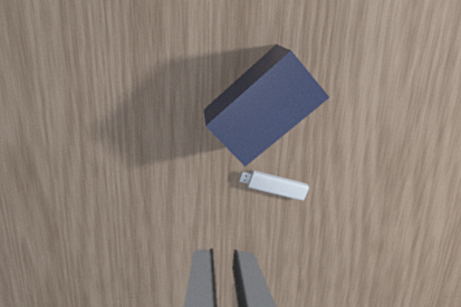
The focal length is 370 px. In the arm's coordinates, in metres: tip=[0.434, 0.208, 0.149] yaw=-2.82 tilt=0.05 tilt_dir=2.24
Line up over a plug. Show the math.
Plug: at (275, 184)
Going straight down, the gripper lands at: (203, 110)
Error right in the picture ≈ 0.053 m
Error up in the picture ≈ -0.050 m
Picture right, in the arm's axes = (cos(yaw), sin(yaw)) = (cos(-2.82), sin(-2.82)) = (-0.949, -0.316)
Picture up, in the arm's axes = (-sin(yaw), cos(yaw)) = (0.316, -0.949)
Move = error right × picture right + error up × picture up = 0.053 × (-0.949, -0.316) + (-0.050) × (0.316, -0.949) = (-0.066, 0.031) m
Goal = tip + move = (0.434, 0.208) + (-0.066, 0.031) = (0.368, 0.239) m
Distance to move = √((-0.066)² + 0.031²) = 0.073 m
Lined up before the move (within 0.02 m)? 0.073 ≥ 0.02, so no
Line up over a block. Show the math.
Block: at (263, 104)
Going straight down, the gripper lands at: (203, 110)
Error right in the picture ≈ 0.032 m
Error up in the picture ≈ 0.015 m
Picture right, in the arm's axes = (cos(yaw), sin(yaw)) = (cos(-2.82), sin(-2.82)) = (-0.949, -0.316)
Picture up, in the arm's axes = (-sin(yaw), cos(yaw)) = (0.316, -0.949)
Move = error right × picture right + error up × picture up = 0.032 × (-0.949, -0.316) + 0.015 × (0.316, -0.949) = (-0.026, -0.024) m
Goal = tip + move = (0.434, 0.208) + (-0.026, -0.024) = (0.408, 0.184) m
Distance to move = √((-0.026)² + (-0.024)²) = 0.035 m
Lined up before the move (within 0.02 m)? 0.035 ≥ 0.02, so no
